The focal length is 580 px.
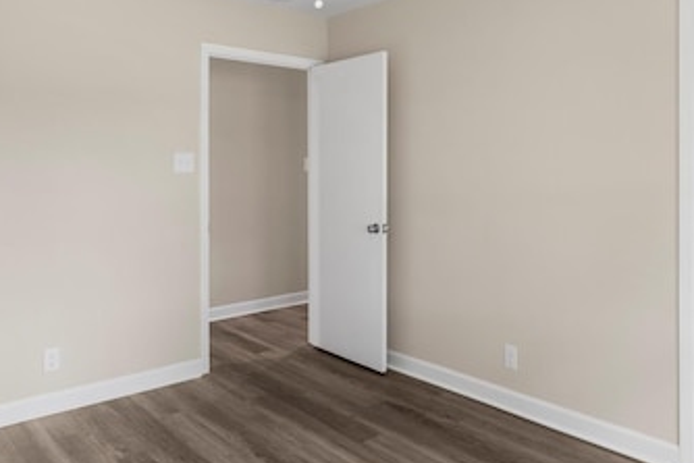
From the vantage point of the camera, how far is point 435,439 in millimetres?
2960

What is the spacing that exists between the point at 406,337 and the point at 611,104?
79.1 inches

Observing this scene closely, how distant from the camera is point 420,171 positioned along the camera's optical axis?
3697 millimetres

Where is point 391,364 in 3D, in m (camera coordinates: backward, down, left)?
(-3.98, 0.86, -0.32)

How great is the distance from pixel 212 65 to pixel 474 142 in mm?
2740

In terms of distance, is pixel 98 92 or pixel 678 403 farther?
pixel 98 92

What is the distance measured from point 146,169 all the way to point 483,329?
2220mm

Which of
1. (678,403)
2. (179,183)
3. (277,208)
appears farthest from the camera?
(277,208)

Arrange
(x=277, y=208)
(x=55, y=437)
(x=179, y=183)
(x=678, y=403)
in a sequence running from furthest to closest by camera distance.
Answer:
(x=277, y=208) → (x=179, y=183) → (x=55, y=437) → (x=678, y=403)

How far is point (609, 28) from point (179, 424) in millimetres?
2941

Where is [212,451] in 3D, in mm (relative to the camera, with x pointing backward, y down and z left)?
(-2946, 1010, 601)

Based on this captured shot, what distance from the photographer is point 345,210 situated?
4060mm

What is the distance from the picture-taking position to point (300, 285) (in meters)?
5.84

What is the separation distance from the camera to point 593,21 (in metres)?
2.63

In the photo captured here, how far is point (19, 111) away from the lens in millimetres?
3243

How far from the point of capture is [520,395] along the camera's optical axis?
317 centimetres

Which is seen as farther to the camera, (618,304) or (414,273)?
(414,273)

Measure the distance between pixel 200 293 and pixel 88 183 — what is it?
3.16ft

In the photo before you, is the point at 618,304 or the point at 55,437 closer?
the point at 618,304

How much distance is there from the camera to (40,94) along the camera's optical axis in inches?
130

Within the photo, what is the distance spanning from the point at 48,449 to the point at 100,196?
1.31 metres

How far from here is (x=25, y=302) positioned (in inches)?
133

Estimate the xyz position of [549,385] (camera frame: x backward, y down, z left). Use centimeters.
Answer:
(-302, 79, -107)
